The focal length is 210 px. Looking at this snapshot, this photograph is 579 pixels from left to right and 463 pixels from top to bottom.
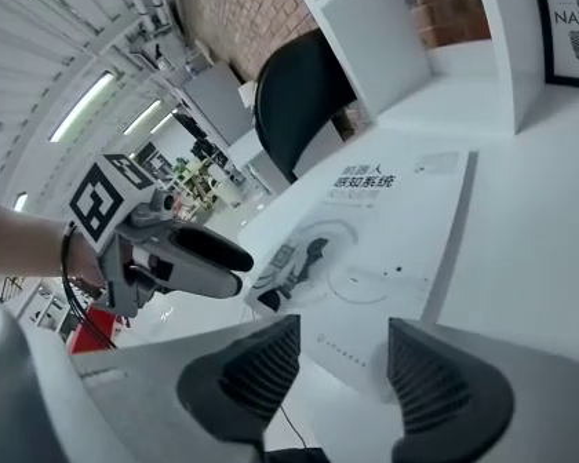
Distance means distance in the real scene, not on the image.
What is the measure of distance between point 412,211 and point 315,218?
0.128 metres

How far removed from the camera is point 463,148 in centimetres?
18.1

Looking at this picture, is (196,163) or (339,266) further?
(196,163)

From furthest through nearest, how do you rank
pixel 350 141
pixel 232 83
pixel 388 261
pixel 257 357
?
pixel 232 83 → pixel 350 141 → pixel 388 261 → pixel 257 357

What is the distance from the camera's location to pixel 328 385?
5.36 inches

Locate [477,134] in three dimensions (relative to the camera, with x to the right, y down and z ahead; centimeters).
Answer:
(23.4, -12.5, 18.0)

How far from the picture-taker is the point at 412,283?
135mm

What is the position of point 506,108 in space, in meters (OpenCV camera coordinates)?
(0.235, -0.140, 0.129)

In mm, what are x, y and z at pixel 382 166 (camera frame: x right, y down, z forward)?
(123, -89, 253)

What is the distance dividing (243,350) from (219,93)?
2462 mm

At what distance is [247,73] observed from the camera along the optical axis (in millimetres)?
1720

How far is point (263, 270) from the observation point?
0.267 m

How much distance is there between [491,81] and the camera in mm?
203

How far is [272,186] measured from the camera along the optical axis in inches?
40.46

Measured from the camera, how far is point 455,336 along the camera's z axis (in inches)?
2.39

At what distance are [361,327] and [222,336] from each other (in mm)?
108

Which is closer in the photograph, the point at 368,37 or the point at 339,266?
the point at 339,266

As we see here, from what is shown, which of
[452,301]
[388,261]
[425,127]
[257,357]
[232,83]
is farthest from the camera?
[232,83]

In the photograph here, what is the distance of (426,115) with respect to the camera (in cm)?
26.6

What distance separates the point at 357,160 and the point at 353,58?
20.5 cm

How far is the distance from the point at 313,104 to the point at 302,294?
1.250ft

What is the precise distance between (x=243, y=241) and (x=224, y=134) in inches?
83.43

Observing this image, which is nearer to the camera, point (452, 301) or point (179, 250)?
point (452, 301)
